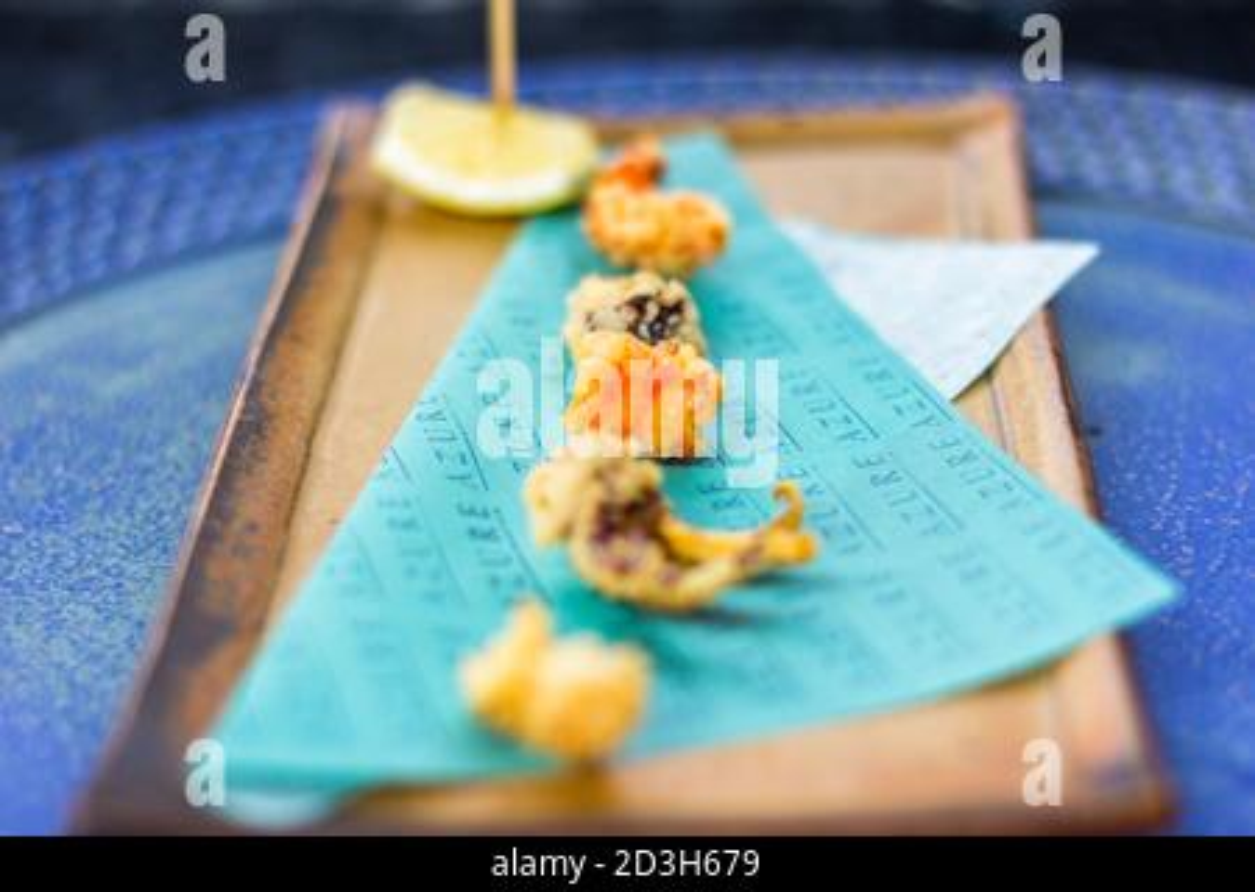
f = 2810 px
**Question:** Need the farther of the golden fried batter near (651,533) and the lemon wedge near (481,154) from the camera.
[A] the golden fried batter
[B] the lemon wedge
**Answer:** B

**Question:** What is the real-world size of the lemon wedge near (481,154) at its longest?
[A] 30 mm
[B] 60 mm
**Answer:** B

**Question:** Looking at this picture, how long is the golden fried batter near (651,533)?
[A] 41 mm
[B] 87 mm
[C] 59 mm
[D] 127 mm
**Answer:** C

